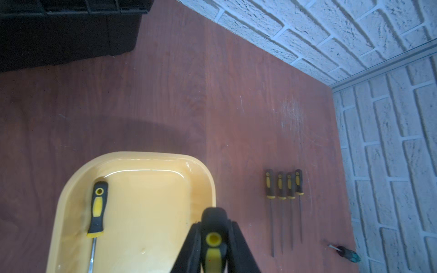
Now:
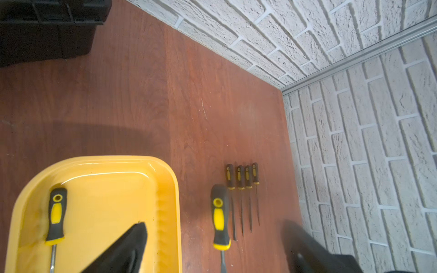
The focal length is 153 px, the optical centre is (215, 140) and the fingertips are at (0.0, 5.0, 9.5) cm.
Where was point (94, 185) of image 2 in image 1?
[132, 181]
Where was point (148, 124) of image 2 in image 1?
[185, 122]
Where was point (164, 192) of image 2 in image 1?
[199, 194]
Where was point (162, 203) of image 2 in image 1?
[196, 206]
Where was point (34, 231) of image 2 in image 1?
[78, 222]
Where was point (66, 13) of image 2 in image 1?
[113, 2]
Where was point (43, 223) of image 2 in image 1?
[86, 214]
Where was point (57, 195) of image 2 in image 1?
[99, 188]
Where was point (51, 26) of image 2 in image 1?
[99, 16]
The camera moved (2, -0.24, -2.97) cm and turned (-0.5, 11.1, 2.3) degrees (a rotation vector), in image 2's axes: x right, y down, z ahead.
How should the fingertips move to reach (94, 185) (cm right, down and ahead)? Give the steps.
In image 1: (132, 181)
Lens distortion: small
Corrected for the turn = (132, 181) rotated by (0.5, -11.1, -2.3) degrees = (91, 190)
Disparity in y = 190 - 185 = 5 px, too small to triangulate
Estimated depth ~ 22.7 cm
Right of the camera ~ -17.9 cm
Down from the camera ~ 6.2 cm
Offset = (right, down, depth) - fingertips = (-17.9, 6.2, 22.7) - (0.0, 5.0, 9.5) = (-17.9, 1.2, 13.2) cm
Between the fingers? no
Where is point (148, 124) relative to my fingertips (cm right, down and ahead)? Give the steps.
In image 1: (185, 122)
Lens distortion: small
Corrected for the turn = (185, 122) rotated by (0.5, -11.1, -2.3) degrees = (152, 121)
Disparity in x = 152 - 148 = 4 px, too small to triangulate
Estimated depth ~ 30.1 cm
Right of the camera ~ -13.1 cm
Down from the camera ~ -2.9 cm
Offset = (right, down, depth) - fingertips = (-13.1, -2.9, 30.1) - (0.0, 5.0, 9.5) = (-13.1, -7.9, 20.6) cm
Between the fingers? no
